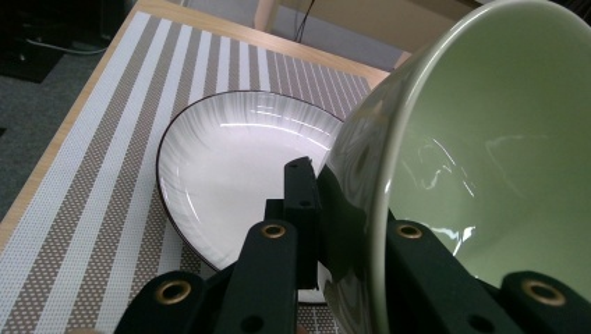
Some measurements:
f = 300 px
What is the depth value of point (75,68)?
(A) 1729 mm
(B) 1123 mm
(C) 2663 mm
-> B
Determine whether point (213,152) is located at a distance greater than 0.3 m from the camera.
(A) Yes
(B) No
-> B
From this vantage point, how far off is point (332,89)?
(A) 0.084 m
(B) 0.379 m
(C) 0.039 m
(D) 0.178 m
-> B
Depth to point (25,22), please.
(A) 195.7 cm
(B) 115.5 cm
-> B
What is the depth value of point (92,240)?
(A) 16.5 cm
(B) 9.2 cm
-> A
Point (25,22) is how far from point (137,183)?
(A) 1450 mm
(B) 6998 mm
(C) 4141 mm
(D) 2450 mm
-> A
